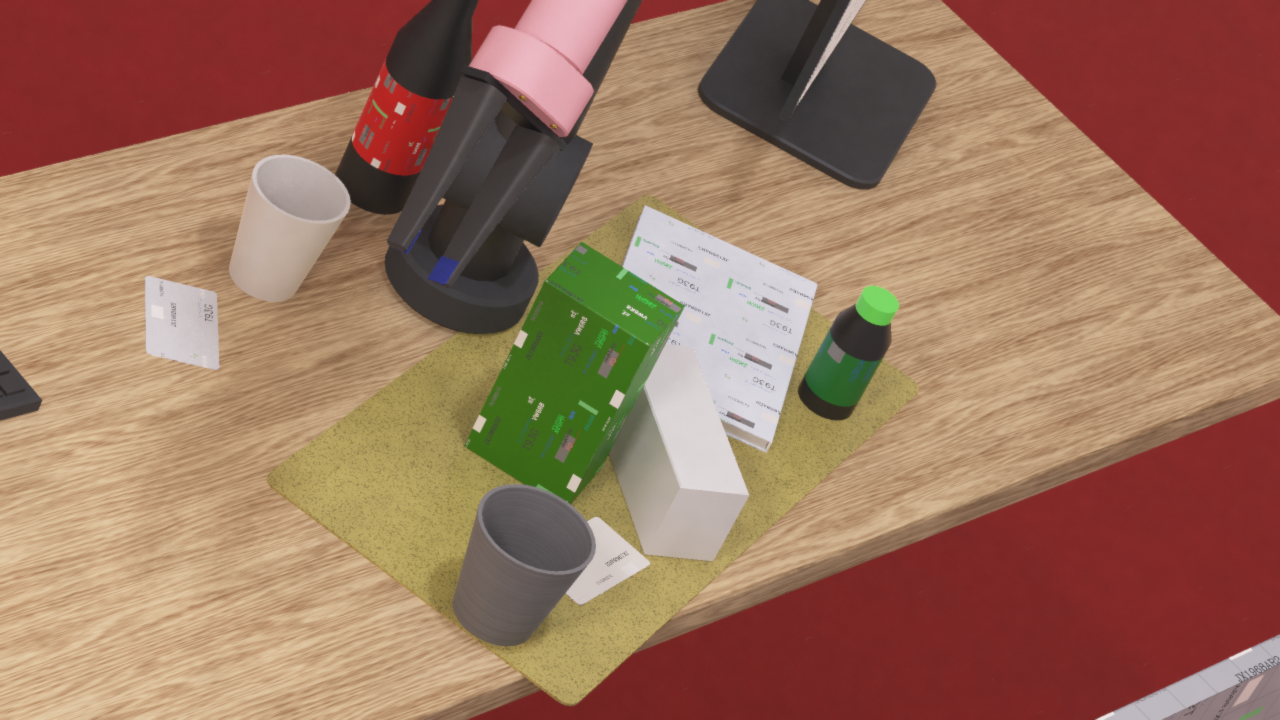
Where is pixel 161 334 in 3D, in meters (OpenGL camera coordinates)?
(-0.339, 0.018, -3.039)

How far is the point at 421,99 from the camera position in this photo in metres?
3.177

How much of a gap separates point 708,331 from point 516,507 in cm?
38.4

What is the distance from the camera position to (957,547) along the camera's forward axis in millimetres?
4389

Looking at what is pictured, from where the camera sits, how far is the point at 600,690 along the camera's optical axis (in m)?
4.012

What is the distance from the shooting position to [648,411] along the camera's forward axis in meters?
3.078

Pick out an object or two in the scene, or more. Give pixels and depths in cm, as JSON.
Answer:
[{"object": "cup", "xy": [285, 225], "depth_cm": 305.9}, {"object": "bottle", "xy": [849, 355], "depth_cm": 322.8}]

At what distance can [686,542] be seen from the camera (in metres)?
3.061

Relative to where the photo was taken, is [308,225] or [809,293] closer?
[308,225]

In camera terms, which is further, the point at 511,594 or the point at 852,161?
the point at 852,161

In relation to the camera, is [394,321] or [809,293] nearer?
[394,321]

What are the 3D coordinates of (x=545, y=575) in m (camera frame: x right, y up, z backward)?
(-0.063, -0.144, -2.870)

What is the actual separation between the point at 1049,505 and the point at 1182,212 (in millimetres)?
663

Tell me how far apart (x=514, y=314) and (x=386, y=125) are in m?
0.171

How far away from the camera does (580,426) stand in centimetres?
302.3

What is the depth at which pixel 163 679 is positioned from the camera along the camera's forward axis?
2.780 meters

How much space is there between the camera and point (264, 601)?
287.3cm

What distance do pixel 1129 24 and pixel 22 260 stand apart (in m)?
2.535
